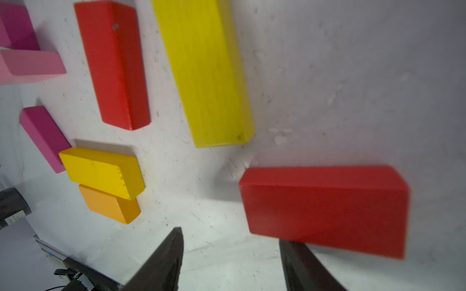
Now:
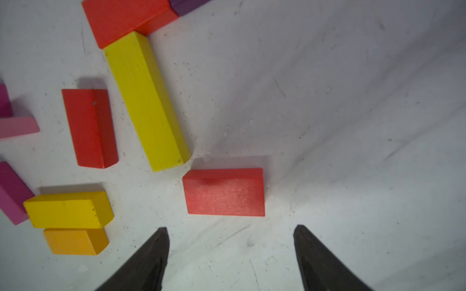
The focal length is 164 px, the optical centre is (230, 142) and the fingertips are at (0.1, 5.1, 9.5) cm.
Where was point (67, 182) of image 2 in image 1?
[98, 138]
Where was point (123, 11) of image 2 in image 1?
out of view
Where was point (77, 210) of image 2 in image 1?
[105, 174]
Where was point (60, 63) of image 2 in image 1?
out of view
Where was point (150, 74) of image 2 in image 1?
out of view
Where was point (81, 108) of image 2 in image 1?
[100, 36]
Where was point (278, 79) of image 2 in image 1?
out of view
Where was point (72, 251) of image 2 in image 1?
[104, 213]
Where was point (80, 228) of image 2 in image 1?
[110, 194]
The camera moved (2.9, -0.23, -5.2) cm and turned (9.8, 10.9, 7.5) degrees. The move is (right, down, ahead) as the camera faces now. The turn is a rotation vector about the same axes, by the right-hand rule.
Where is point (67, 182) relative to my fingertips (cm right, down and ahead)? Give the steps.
In image 1: (98, 138)
Lens distortion: small
Without the rotation = (98, 138) rotated by (-9.8, -10.9, -7.5) degrees = (35, 192)
Shift in x = 35 - 67 = -32 px
Pixels from centre = 35 - 230 = -195 px
Depth = (focal length * move right - pixels from centre * move ahead) / shift = (164 * 2.9 - (-195) * (-5.2)) / (-32) = (475.6 - 1014) / (-32) = -538.4 / (-32) = 16.8 cm
Right of the camera ≈ -16.7 cm
Down from the camera ≈ 3.8 cm
Offset = (right, down, depth) - fingertips = (-16.7, 3.8, 16.8) - (0.1, 5.1, 9.5) = (-16.8, -1.3, 7.3) cm
If I closed now, would that point be between the fingertips? no
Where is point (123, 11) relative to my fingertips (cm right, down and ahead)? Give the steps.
In image 1: out of view, so can't triangulate
Depth ≈ 10.4 cm
Right of the camera ≈ -6.8 cm
Down from the camera ≈ -7.8 cm
Offset = (right, down, depth) - fingertips = (-6.8, -7.8, 10.4) - (0.1, 5.1, 9.5) = (-6.9, -12.9, 0.9) cm
If I closed now, would that point be between the fingertips? no
